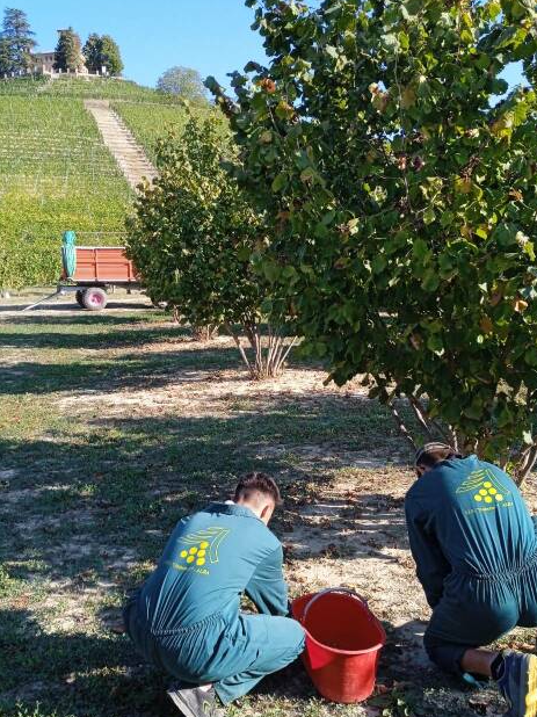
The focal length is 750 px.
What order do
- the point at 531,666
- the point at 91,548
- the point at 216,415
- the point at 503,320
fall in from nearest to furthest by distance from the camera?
the point at 531,666 < the point at 503,320 < the point at 91,548 < the point at 216,415

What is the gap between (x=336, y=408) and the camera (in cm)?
1017

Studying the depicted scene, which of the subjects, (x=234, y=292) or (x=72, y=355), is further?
(x=72, y=355)

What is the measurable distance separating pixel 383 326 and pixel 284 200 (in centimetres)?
101

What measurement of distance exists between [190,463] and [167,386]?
15.0 feet

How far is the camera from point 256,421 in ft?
31.2

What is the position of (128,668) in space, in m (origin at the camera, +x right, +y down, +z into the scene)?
(-0.73, 1.61, 3.90)

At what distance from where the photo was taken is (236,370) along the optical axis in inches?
530

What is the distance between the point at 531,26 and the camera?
3931 millimetres

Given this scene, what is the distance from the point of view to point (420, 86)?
3.86 m

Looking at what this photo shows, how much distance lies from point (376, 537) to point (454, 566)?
220 centimetres

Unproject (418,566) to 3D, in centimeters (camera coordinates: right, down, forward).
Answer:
(77, 107, 384)

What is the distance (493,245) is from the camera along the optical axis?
3984mm

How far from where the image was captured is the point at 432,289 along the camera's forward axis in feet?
13.1

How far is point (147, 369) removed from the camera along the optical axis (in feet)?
45.7

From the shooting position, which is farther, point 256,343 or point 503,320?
point 256,343

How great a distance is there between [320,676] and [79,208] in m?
51.9

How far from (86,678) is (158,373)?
979cm

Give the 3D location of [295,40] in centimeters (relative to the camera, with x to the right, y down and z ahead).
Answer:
(17, -205, 485)

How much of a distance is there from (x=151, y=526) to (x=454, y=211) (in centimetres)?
344

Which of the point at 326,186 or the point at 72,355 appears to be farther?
the point at 72,355

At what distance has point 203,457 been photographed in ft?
26.0

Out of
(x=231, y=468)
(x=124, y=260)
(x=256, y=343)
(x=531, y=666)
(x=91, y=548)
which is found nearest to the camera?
(x=531, y=666)
